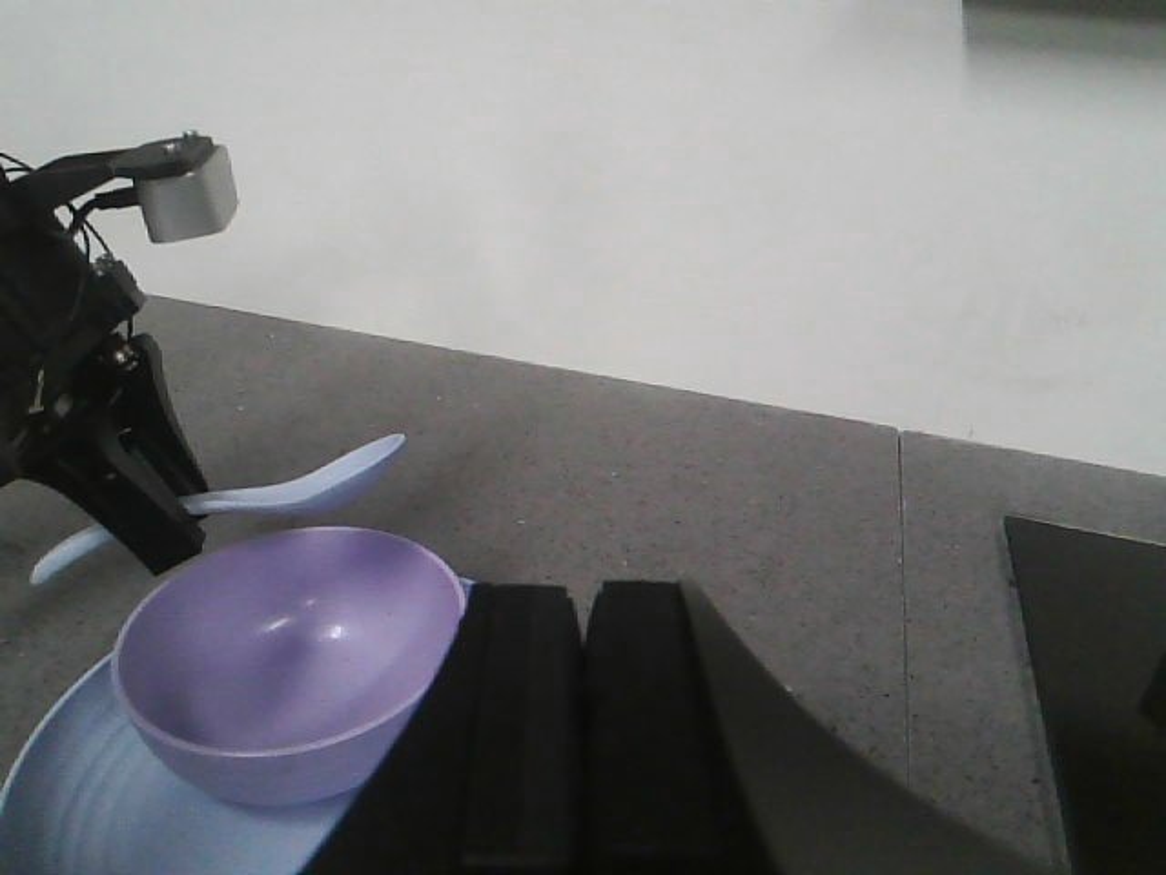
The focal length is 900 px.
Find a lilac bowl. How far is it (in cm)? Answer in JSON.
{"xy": [277, 664], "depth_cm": 39.8}
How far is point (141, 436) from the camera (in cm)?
36.0
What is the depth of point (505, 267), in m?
0.709
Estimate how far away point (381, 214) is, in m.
0.721
